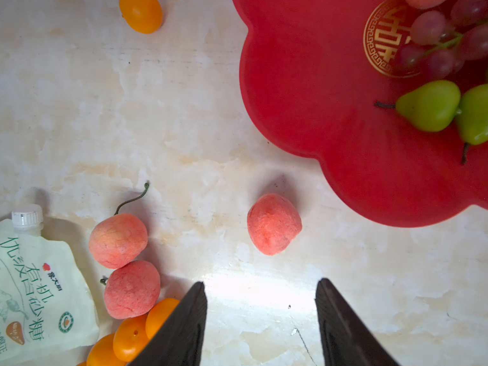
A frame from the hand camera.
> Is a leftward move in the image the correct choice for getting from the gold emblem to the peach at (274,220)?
Yes
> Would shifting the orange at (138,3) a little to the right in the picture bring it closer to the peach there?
Yes
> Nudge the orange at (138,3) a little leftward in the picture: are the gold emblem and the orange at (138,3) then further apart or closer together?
Further apart
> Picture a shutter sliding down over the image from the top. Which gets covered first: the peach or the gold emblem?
The gold emblem
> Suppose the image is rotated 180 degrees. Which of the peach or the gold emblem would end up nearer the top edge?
The peach
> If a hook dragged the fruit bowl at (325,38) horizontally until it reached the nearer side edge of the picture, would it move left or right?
Right
